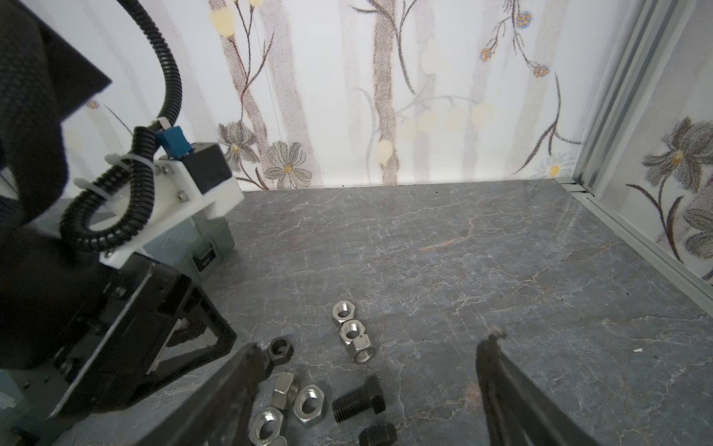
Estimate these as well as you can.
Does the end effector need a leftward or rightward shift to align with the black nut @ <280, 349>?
left

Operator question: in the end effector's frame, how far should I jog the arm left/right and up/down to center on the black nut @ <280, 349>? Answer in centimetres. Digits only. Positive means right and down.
[-8.4, +13.7]

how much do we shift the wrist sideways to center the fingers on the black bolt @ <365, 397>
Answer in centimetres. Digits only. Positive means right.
+0.1

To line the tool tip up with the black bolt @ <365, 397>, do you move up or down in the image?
down

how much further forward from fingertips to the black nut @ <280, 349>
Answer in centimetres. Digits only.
10.8

